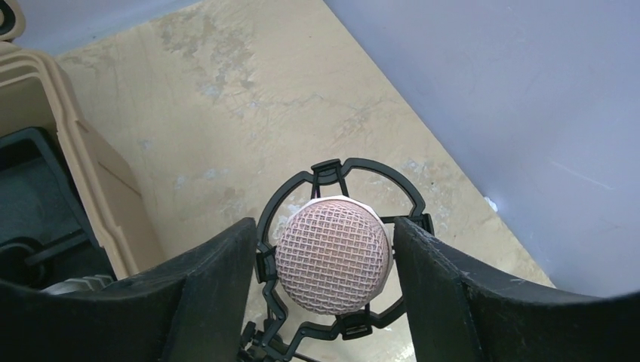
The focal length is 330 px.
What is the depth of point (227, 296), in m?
0.103
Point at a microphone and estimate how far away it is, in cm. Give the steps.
Pixel: (334, 253)
Endpoints: (310, 311), (358, 201)
Span in the image = √((358 - 310)² + (311 - 201)²) = 120 px
Real span ≈ 4.7 cm
Distance = focal length × real span / span in the image = 330 × 4.7 / 120 = 12.9 cm
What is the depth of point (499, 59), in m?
0.363
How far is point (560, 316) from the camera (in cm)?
4.6
